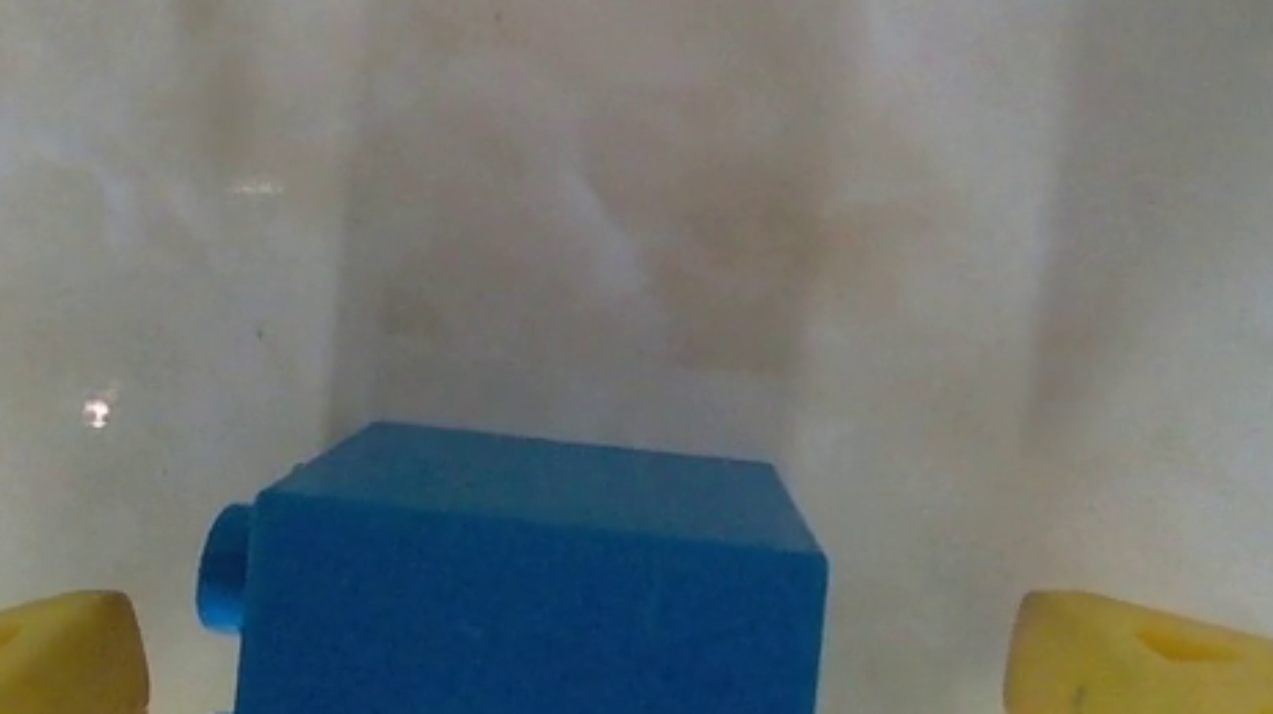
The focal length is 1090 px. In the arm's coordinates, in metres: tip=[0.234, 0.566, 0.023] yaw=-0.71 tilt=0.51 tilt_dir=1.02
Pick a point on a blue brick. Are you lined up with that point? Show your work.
Blue brick: pixel (516, 671)
Spot straight below the gripper: (578, 647)
Gap right in the image ≈ -0.002 m
Gap up in the image ≈ 0.006 m, after correcting for the viewing angle (in raw pixels, the point is below the landing spot)
Image right, in the arm's axes = (cos(yaw), sin(yaw)) = (cos(-0.71), sin(-0.71)) = (0.758, -0.652)
Image up, in the arm's axes = (-sin(yaw), cos(yaw)) = (0.652, 0.758)
Move = gap right × image right + gap up × image up = -0.002 × (0.758, -0.652) + 0.006 × (0.652, 0.758) = (0.002, 0.006) m
New position = tip + move = (0.234, 0.566) + (0.002, 0.006) = (0.236, 0.572) m
Length of the move = √(0.002² + 0.006²) = 0.006 m
Lined up (within 0.02 m)? 0.006 < 0.02, so yes
